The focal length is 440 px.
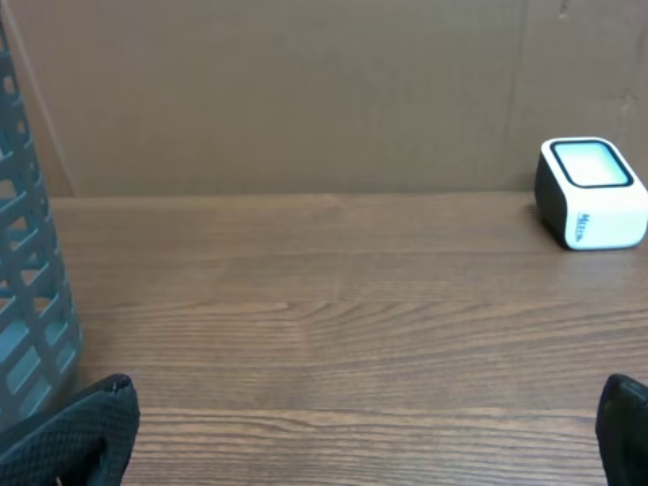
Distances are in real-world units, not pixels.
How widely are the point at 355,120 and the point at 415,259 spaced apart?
0.237 meters

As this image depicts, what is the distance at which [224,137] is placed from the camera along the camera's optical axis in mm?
651

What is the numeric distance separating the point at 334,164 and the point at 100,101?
0.352m

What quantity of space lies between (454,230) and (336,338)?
0.229 metres

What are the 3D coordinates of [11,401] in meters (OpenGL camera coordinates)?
(-0.170, -0.087, -0.251)

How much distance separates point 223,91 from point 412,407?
496 mm

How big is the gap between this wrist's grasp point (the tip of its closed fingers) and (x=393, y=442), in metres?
0.211

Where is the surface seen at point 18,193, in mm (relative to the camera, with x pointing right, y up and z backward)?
(-167, 27, -253)

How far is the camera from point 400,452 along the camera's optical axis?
0.272 meters

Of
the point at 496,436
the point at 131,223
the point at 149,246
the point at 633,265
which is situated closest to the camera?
the point at 496,436

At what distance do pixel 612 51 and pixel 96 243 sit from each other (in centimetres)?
67.4

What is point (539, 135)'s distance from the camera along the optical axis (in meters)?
0.569

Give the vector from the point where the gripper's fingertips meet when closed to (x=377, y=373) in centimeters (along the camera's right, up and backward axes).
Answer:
(3.4, -6.5, -23.8)

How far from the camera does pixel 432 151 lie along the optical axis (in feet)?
1.983

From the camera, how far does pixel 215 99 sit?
62.7 cm

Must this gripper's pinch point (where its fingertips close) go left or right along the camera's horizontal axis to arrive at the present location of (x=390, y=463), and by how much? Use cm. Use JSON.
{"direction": "right", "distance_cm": 3.5}

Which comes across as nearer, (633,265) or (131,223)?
(633,265)

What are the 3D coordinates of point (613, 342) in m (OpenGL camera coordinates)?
(0.236, -0.081, -0.336)

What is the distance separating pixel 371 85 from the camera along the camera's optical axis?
22.75 inches

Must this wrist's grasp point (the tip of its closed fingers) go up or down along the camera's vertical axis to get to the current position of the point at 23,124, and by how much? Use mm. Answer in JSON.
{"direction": "up", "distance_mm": 100}

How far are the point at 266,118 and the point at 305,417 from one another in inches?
17.43

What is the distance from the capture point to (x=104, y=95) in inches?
25.87

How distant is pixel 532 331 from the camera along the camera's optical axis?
355mm

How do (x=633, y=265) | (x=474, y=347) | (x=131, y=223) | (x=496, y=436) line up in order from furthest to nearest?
(x=131, y=223)
(x=633, y=265)
(x=474, y=347)
(x=496, y=436)

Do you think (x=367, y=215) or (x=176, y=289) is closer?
(x=176, y=289)

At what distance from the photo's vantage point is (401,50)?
550 mm
